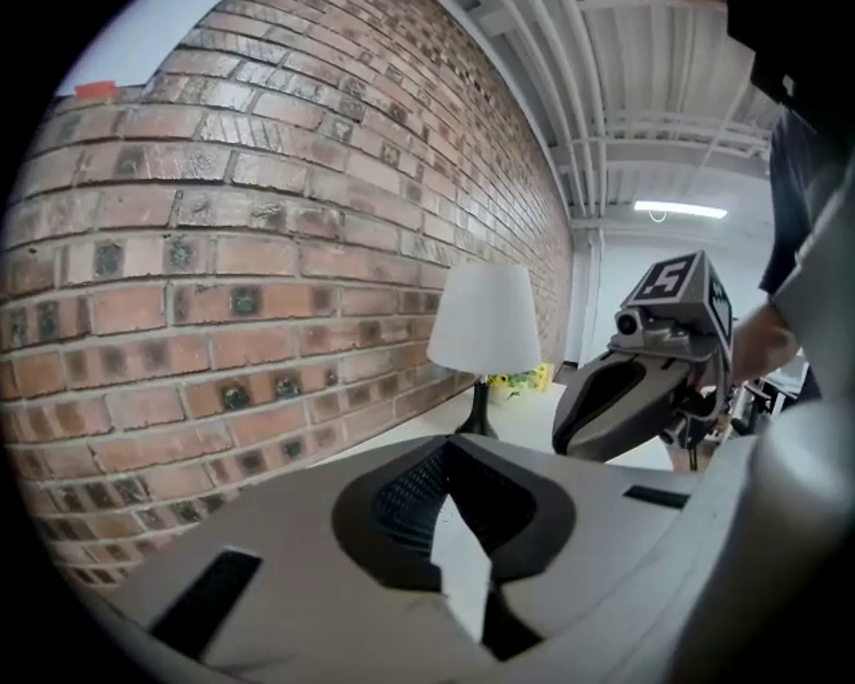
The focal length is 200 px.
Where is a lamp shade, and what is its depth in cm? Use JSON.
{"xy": [485, 329], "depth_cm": 28.6}
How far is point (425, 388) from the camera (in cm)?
50.1
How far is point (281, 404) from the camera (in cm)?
24.8
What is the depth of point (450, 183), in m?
0.456
